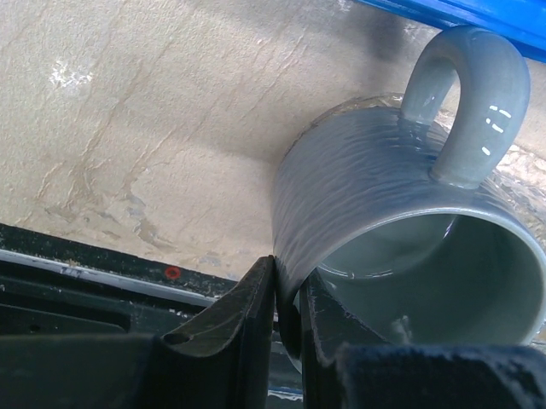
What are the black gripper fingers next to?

They are at the rim of the mug.

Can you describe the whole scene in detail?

A glossy blue-grey mug with a looped handle is tilted over a worn, stained beige surface, with its open mouth facing the camera. Black gripper fingers reach in from the bottom edge and meet the mug's rim. A bright blue object shows in the top right corner, and a dark strip with metallic edges runs along the lower left.

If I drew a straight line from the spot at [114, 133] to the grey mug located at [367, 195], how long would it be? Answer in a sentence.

In the real scene, the spot at [114, 133] and the grey mug located at [367, 195] are separated by 0.127 m, point to point.

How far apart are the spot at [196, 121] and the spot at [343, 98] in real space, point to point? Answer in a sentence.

The distance from the spot at [196, 121] to the spot at [343, 98] is 0.071 m.

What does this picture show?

It shows a robot gripper's black fingers at the rim of a shiny blue-grey mug above a worn beige surface.

